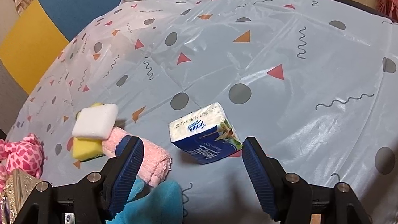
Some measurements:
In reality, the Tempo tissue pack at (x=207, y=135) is 5.3 centimeters wide.
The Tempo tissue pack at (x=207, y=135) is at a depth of 16.1 centimeters.
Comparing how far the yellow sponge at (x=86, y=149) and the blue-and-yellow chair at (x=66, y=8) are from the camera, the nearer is the yellow sponge.
